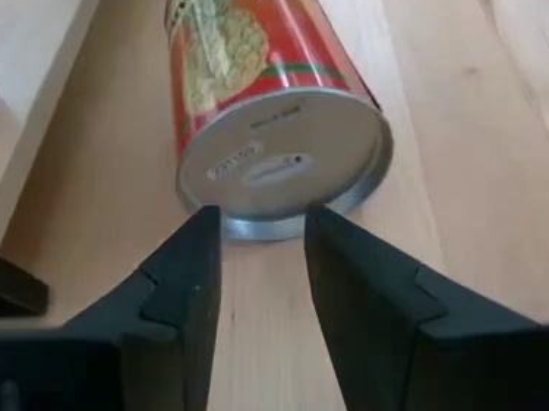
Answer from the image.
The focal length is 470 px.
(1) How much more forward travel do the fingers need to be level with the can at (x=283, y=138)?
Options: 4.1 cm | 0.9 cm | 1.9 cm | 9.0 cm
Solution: 4.1 cm
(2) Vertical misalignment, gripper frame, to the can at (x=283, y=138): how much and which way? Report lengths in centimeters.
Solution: 0.7 cm up
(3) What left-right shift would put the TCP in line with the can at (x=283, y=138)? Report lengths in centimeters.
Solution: 0.6 cm to the right
